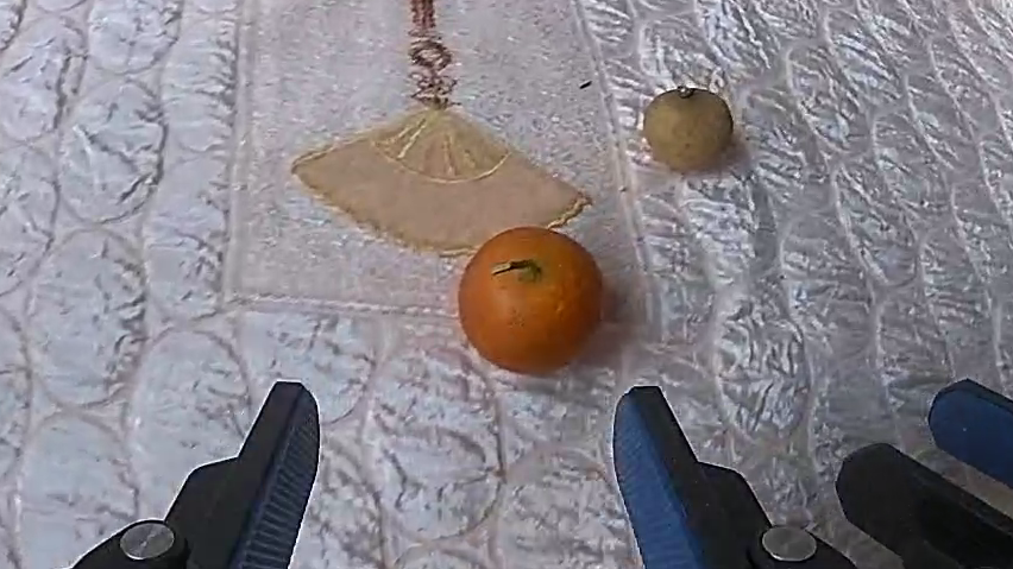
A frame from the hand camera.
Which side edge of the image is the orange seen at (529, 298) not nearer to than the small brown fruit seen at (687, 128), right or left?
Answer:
Right.
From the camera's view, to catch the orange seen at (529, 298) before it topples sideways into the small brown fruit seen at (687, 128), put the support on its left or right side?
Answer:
Right.
